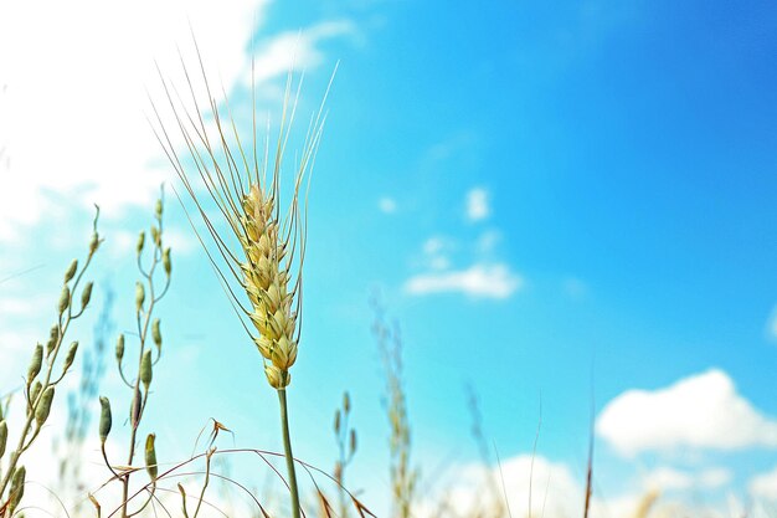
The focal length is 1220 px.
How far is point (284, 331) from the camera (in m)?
0.440
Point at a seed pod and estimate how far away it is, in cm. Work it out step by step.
Position in the image: (104, 419)
Edges: (103, 444), (104, 396)
Size in the image = sqrt((104 - 103)^2 + (444 - 396)^2) = 48 px
Physical size: about 1.9 cm
Depth = focal length * physical size / size in the image = 1220 * 1.9 / 48 = 48.3 cm
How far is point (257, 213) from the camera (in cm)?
47.7
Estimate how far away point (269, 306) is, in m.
0.451
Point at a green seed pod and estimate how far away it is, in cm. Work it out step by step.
Position in the image: (150, 456)
Edges: (149, 434), (153, 480)
Size in the image = sqrt((153 - 149)^2 + (480 - 434)^2) = 46 px
Physical size: about 1.8 cm
Depth = focal length * physical size / size in the image = 1220 * 1.8 / 46 = 47.7 cm
